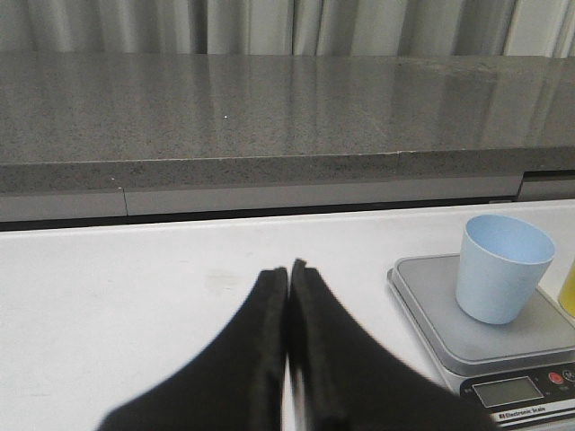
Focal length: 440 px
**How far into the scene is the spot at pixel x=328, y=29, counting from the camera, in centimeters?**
Close to 113.4 centimeters.

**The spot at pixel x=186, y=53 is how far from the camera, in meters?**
Estimated at 1.102 meters.

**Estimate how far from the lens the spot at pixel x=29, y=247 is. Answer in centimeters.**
It's about 54.7 centimeters away.

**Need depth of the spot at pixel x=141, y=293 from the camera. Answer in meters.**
It's 0.486 meters away.

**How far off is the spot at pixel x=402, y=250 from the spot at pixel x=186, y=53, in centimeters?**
Straight line: 78.9 centimeters.

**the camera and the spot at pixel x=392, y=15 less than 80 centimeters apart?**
No.

